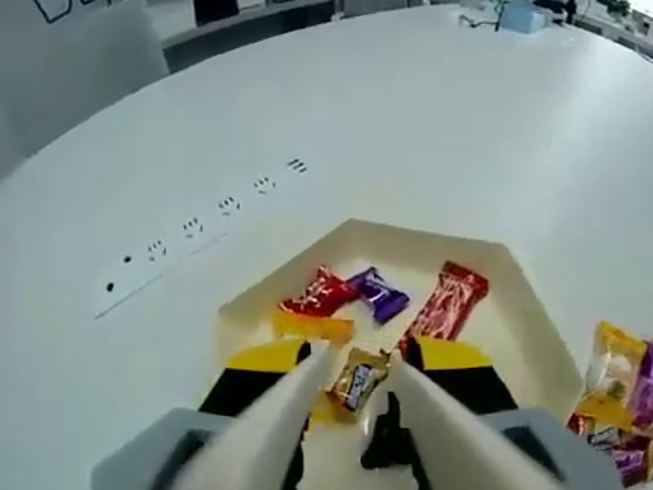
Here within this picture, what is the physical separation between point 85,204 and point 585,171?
62.5 cm

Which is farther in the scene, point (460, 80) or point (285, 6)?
point (285, 6)

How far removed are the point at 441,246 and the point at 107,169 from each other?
452 mm

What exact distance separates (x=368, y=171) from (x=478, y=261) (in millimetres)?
150

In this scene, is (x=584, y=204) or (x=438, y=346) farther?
(x=584, y=204)

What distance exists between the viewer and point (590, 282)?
18.9cm

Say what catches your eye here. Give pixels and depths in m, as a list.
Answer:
- red candy (321, 291): 0.205 m
- hexagonal tray (525, 315): 0.168 m
- red bar (444, 302): 0.186 m
- purple candy (380, 294): 0.201 m
- white table (468, 124): 0.345 m
- orange candy (314, 327): 0.189 m

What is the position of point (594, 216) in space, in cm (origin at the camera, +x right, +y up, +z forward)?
(25.9, 1.8, 22.8)

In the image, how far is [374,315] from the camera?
196 millimetres

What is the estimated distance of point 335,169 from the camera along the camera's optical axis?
312 millimetres

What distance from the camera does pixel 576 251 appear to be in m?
0.21

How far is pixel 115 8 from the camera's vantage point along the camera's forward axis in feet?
1.67

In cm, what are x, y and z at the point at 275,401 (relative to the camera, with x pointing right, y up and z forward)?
(-1.3, -3.9, 7.2)

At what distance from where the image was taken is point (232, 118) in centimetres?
41.8

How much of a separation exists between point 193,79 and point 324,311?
0.62 m

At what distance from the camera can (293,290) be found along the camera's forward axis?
0.688 ft

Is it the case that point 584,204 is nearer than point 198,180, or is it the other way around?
point 584,204

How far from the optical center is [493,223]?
24.4 cm
